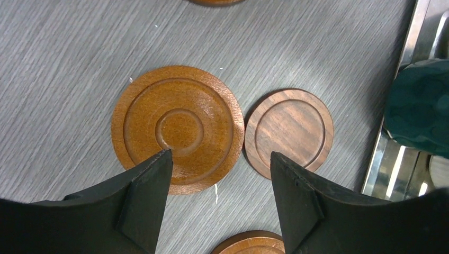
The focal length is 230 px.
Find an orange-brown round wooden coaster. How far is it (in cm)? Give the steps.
Location: (178, 112)
Opposite edges: (121, 95), (236, 159)
Size in the image = √((236 − 121)² + (159 − 95)²) = 132 px
True size ≈ 10.8 cm
Depth = focal length × true size ÷ size in the image = 230 × 10.8 ÷ 132 = 18.8 cm
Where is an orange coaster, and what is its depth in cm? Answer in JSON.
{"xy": [253, 242], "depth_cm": 22.1}
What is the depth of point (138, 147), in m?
0.189
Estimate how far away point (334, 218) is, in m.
0.063
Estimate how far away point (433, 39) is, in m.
0.222
